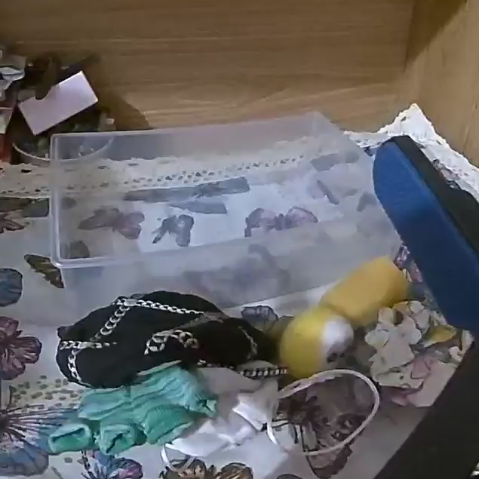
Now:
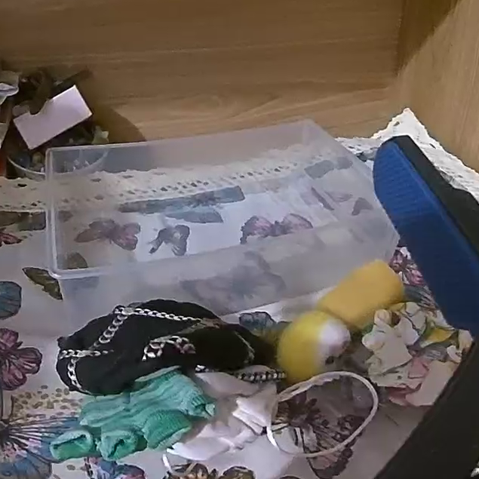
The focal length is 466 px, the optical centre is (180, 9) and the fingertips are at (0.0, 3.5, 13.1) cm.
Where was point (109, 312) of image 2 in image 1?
[111, 303]
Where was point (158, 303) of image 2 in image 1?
[160, 295]
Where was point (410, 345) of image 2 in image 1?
[413, 345]
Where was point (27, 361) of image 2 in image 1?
[27, 350]
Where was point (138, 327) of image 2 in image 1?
[140, 319]
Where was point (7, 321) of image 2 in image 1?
[8, 309]
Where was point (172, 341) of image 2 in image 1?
[175, 335]
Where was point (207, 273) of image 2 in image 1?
[211, 265]
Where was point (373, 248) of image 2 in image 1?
[379, 244]
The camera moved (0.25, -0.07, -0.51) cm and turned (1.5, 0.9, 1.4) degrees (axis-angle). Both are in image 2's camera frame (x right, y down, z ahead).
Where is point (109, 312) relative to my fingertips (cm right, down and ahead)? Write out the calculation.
Match in image 1: (111, 303)
Lens distortion: too large to triangulate
Estimated depth ~ 25.2 cm
Right of the camera ~ -4.6 cm
Down from the camera ~ 19.6 cm
From the fingertips = (right, down, depth) - fingertips = (-4.6, 19.6, 25.2) - (0.0, 3.5, 13.1) = (-4.6, 16.1, 12.1) cm
Is that point where the fingertips would close? no
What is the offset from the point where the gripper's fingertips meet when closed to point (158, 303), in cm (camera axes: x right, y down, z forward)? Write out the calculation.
Match in image 1: (160, 295)
Lens distortion: too large to triangulate
Estimated depth ~ 24.3 cm
Right of the camera ~ -1.4 cm
Down from the camera ~ 18.0 cm
From the fingertips = (right, down, depth) - fingertips = (-1.4, 18.0, 24.3) - (0.0, 3.5, 13.1) = (-1.4, 14.5, 11.2) cm
Is that point where the fingertips would close? no
